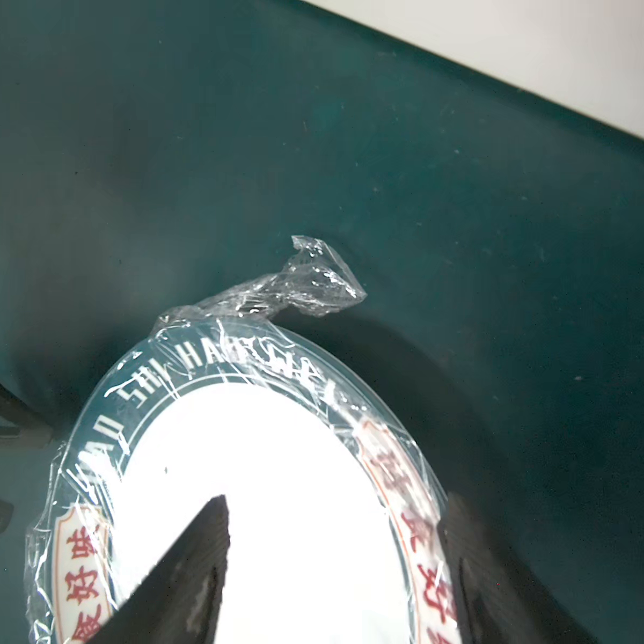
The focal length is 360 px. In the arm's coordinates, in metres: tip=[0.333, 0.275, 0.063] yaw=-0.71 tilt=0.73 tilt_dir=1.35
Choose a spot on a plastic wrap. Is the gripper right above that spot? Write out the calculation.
Plastic wrap: at (228, 410)
Where the gripper would land: (371, 494)
Gap right in the picture ~ -0.065 m
Gap up in the picture ~ 0.023 m
Picture right, in the arm's axes = (cos(yaw), sin(yaw)) = (cos(-0.71), sin(-0.71)) = (0.758, -0.652)
Picture up, in the arm's axes = (-sin(yaw), cos(yaw)) = (0.652, 0.758)
Move = gap right * picture right + gap up * picture up = -0.065 * (0.758, -0.652) + 0.023 * (0.652, 0.758) = (-0.034, 0.060) m
Goal = tip + move = (0.333, 0.275) + (-0.034, 0.060) = (0.299, 0.335) m
Distance to move = sqrt((-0.034)**2 + 0.060**2) = 0.069 m
Lined up (within 0.02 m)? 0.069 >= 0.02, so no
